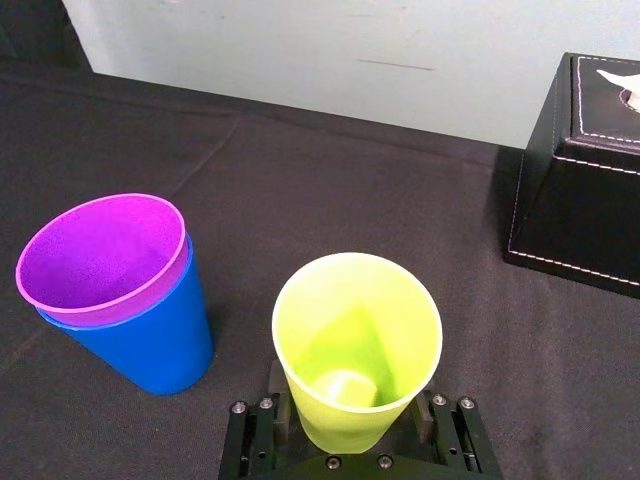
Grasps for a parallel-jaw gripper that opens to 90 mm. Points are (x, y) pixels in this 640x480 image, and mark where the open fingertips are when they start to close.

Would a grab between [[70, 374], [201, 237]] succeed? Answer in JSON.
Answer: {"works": true}

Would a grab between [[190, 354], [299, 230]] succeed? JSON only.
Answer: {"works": false, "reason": "slips"}

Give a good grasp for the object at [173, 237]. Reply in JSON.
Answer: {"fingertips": [[30, 344], [215, 244]]}

